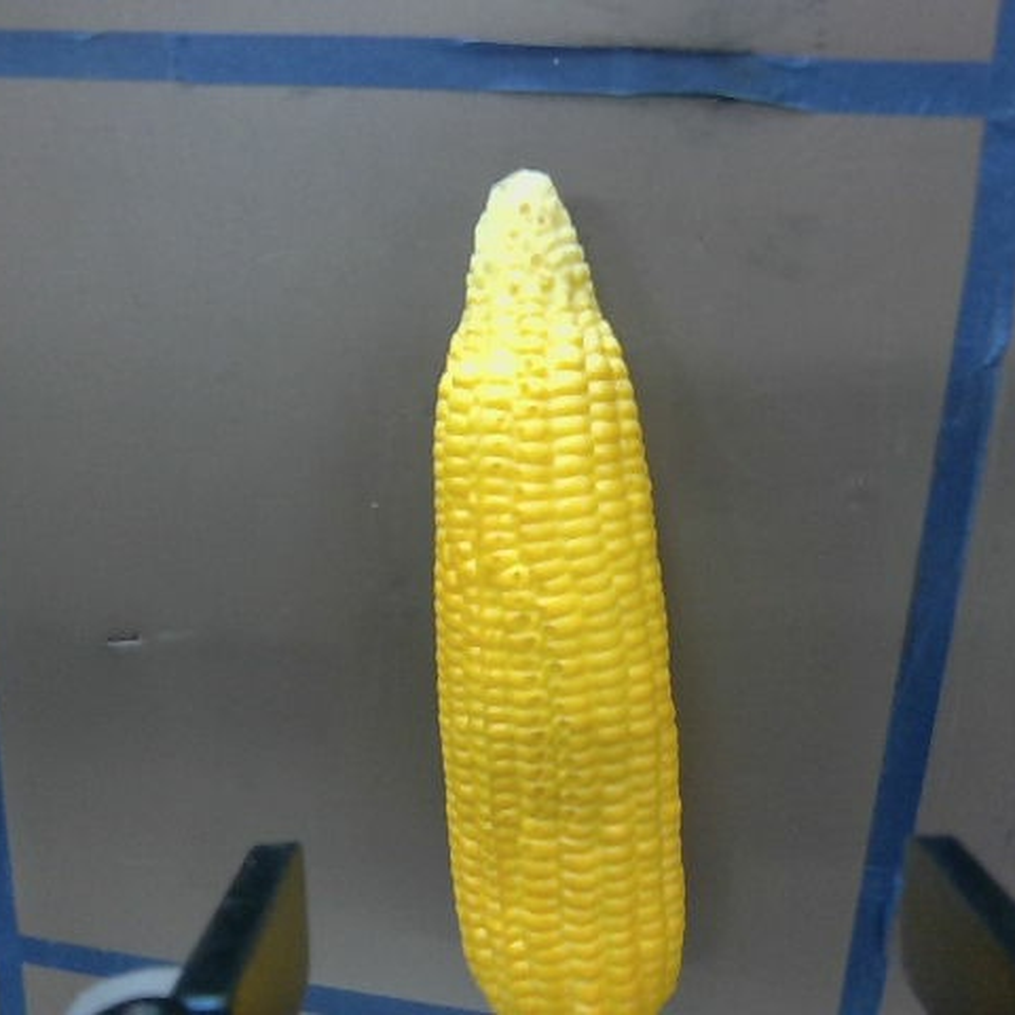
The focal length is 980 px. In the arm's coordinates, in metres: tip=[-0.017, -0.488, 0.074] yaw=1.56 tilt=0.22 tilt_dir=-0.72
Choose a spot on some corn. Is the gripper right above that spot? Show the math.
Corn: pixel (559, 730)
Spot straight below the gripper: (607, 758)
Error right in the image ≈ -0.009 m
Error up in the image ≈ 0.006 m
Image right, in the arm's axes = (cos(yaw), sin(yaw)) = (cos(1.56), sin(1.56)) = (0.011, 1.000)
Image up, in the arm's axes = (-sin(yaw), cos(yaw)) = (-1.000, 0.011)
Move = error right × image right + error up × image up = -0.009 × (0.011, 1.000) + 0.006 × (-1.000, 0.011) = (-0.006, -0.009) m
New position = tip + move = (-0.017, -0.488) + (-0.006, -0.009) = (-0.023, -0.497) m
Length of the move = √((-0.006)² + (-0.009)²) = 0.011 m
Lined up (within 0.02 m)? 0.011 < 0.02, so yes
